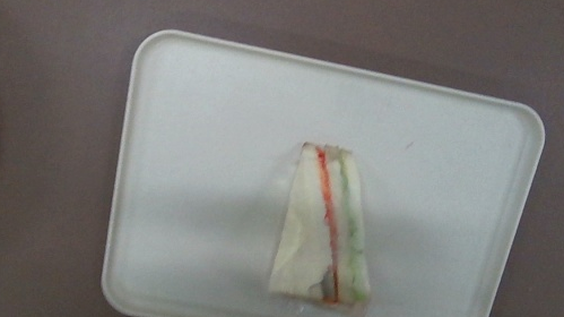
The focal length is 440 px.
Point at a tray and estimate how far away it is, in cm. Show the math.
Location: (222, 113)
Edges: (119, 166), (509, 244)
Size in the image = sqrt((509 - 119)**2 + (244 - 166)**2) = 398 px
True size ~ 37.5 cm
Depth = focal length * true size / size in the image = 440 * 37.5 / 398 = 41.5 cm
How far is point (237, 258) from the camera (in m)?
0.418
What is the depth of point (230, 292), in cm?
42.5
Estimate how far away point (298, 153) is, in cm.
40.0
